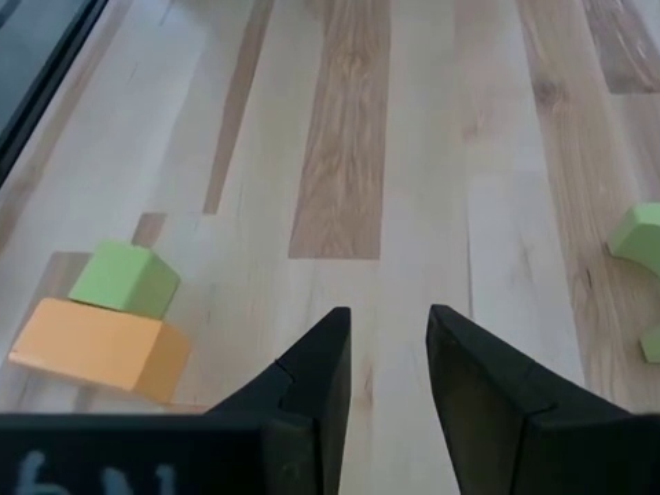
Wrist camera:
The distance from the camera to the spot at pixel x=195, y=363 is 8.1 inches.
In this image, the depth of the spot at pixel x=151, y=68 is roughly 12.6 inches.
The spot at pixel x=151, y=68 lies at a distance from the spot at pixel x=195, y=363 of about 8.7 inches.
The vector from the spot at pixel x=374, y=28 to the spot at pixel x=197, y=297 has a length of 8.7 inches.
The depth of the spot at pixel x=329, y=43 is 12.2 inches.
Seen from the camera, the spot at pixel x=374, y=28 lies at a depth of 12.3 inches.
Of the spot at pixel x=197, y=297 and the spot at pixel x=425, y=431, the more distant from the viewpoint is the spot at pixel x=197, y=297.
